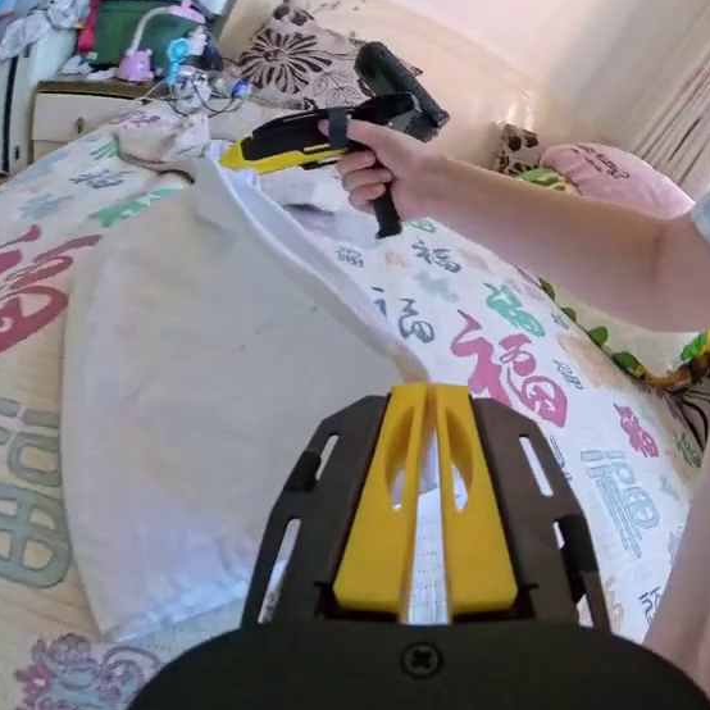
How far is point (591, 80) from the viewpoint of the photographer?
1.29 metres

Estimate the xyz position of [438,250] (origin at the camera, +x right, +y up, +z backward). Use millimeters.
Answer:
(179, 233, -763)

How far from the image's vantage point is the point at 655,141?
42.96 inches

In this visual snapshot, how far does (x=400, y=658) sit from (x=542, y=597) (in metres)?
0.03

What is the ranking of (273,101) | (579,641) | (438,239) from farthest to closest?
(273,101) → (438,239) → (579,641)

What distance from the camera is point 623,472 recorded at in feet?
1.43

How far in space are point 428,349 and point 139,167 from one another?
2.225 feet

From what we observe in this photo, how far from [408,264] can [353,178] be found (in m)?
0.37

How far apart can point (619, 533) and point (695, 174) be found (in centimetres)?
156.8

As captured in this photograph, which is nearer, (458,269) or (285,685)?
(285,685)

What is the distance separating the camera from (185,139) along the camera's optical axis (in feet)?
2.04

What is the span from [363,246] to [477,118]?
1.35 metres

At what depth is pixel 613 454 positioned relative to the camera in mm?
459

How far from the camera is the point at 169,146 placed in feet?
2.00

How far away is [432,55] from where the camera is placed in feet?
4.21

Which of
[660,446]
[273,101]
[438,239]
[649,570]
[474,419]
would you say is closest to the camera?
[474,419]

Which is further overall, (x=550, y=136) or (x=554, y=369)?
(x=550, y=136)

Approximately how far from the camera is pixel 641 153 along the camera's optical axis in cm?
116.8

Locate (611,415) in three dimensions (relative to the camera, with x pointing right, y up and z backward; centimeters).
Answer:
(46.9, -11.0, -54.3)

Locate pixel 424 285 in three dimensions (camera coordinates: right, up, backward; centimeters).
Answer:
(12.0, 12.3, -61.7)

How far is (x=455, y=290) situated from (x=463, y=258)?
0.18 meters

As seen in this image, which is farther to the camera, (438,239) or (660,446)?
(438,239)

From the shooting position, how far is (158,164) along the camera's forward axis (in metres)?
0.61
